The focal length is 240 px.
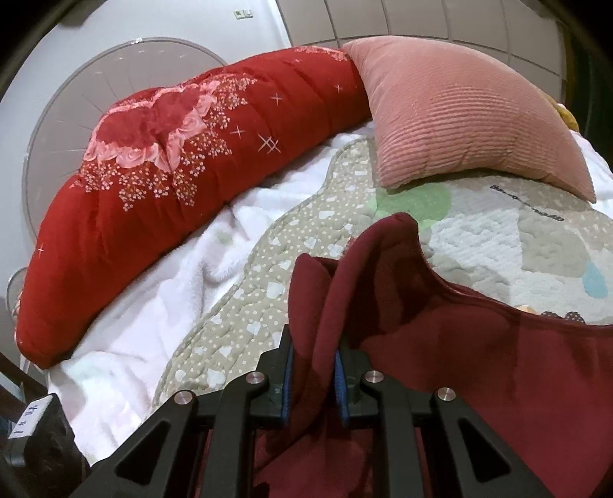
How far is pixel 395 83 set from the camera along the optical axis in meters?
0.206

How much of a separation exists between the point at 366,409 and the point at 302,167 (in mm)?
341

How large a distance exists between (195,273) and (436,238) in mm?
241

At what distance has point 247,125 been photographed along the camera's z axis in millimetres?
268

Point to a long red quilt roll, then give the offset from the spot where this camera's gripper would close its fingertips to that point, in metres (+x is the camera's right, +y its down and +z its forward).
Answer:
[172,172], offset (-0.164, -0.156, 0.107)

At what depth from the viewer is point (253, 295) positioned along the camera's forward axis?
0.213 metres

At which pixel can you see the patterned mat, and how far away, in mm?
(268, 276), 221 mm

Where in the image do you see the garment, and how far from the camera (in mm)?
(479, 364), 118 mm

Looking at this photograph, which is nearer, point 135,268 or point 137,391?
point 137,391

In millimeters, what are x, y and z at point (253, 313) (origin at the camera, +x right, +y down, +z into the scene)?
(-48, 37, 204)

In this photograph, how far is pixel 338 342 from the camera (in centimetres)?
9.8

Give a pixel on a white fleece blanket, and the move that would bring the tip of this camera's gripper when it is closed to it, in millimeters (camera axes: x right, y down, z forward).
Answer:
(153, 307), offset (-194, 8, 121)

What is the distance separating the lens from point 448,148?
0.182 meters

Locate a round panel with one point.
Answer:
[58, 115]

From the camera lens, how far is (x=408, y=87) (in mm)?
193

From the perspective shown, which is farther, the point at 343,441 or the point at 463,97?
the point at 463,97

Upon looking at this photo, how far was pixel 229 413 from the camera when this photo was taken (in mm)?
60

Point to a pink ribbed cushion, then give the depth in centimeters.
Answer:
(460, 115), 16.3 centimeters

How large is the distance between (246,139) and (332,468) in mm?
349

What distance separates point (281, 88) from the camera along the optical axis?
0.923ft

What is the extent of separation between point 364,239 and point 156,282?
27.7 centimetres

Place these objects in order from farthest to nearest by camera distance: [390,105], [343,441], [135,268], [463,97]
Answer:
[135,268] → [390,105] → [463,97] → [343,441]

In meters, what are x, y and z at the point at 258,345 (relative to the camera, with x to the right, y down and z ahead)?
(-0.040, 0.061, 0.188)
